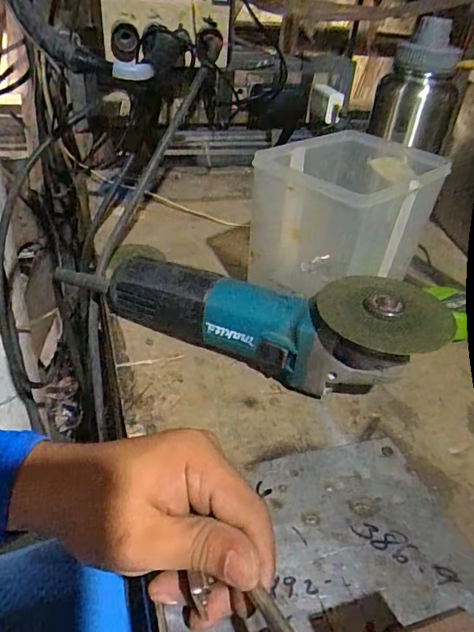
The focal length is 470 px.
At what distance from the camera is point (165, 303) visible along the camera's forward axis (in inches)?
16.34

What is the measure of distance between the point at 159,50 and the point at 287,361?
0.399 m

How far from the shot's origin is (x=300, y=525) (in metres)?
0.298

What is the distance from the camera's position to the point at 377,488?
32.6 cm

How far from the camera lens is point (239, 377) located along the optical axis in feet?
1.344

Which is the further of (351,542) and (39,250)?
(39,250)

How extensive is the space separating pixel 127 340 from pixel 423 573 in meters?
0.295

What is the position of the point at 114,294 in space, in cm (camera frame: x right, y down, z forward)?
(-11.5, -2.1, 43.8)

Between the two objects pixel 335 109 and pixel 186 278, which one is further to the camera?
pixel 335 109

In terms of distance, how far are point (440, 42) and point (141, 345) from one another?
17.59 inches

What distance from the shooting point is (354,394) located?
0.401 meters

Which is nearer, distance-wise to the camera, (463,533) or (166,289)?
(463,533)

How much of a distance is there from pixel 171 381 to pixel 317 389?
122mm

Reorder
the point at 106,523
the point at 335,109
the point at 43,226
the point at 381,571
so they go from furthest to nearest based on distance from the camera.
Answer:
1. the point at 43,226
2. the point at 335,109
3. the point at 381,571
4. the point at 106,523

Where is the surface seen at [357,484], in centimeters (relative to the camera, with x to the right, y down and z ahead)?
(8.4, 11.8, 32.6)

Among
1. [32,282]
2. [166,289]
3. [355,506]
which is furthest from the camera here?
[32,282]

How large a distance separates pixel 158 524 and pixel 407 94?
51.7 centimetres

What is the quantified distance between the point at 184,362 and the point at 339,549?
0.200 metres

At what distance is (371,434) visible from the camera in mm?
367

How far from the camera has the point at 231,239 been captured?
610mm

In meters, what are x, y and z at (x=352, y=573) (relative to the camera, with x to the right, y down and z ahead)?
(0.068, 0.151, 0.275)

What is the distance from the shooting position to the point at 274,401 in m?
0.388

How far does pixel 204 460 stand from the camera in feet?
0.781
